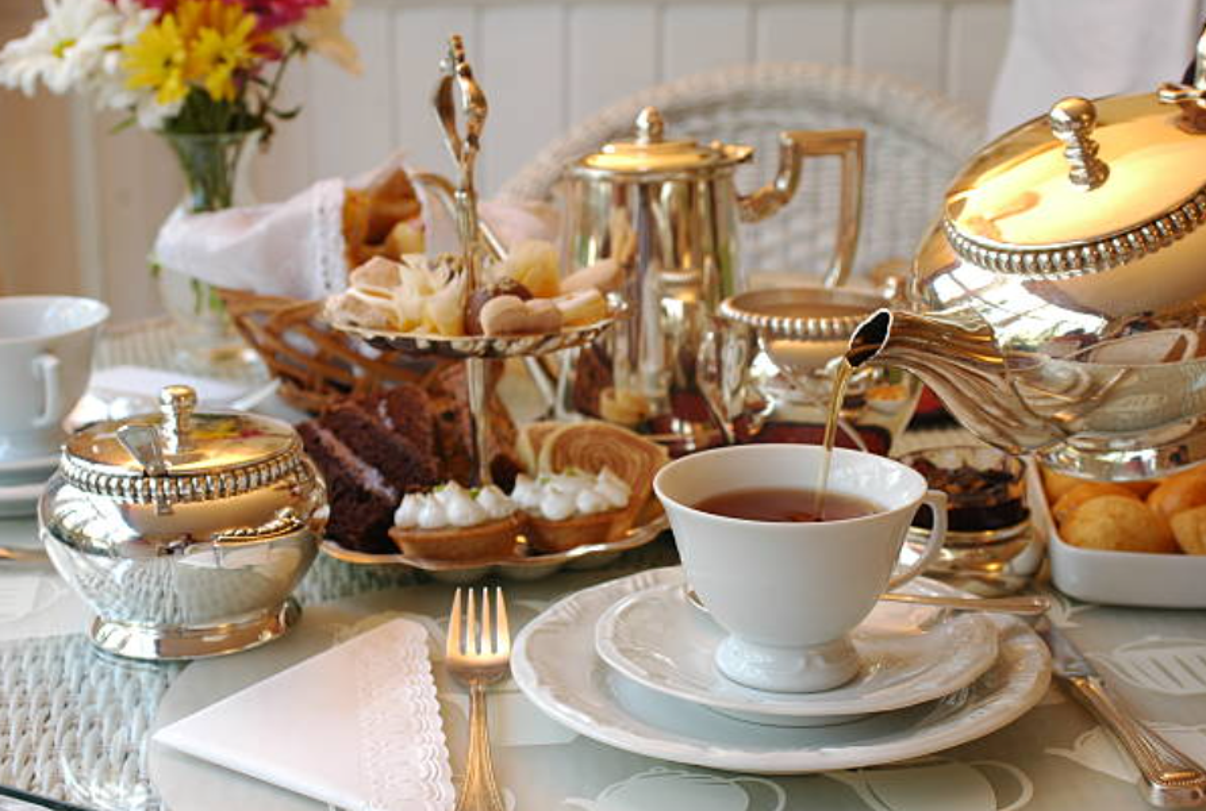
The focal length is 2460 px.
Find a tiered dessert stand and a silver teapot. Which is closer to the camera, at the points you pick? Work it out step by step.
Tiered dessert stand: pixel (481, 343), depth ≈ 113.6 cm
Silver teapot: pixel (675, 261), depth ≈ 133.1 cm
Compare the depths: 113.6 < 133.1
Closer to the camera: tiered dessert stand
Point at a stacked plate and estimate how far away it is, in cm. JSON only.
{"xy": [734, 726], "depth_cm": 99.2}
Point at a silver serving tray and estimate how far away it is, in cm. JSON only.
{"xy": [509, 564], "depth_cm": 114.8}
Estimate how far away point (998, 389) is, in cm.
106.9
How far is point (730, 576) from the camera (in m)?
0.996
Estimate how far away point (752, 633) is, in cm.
100.6
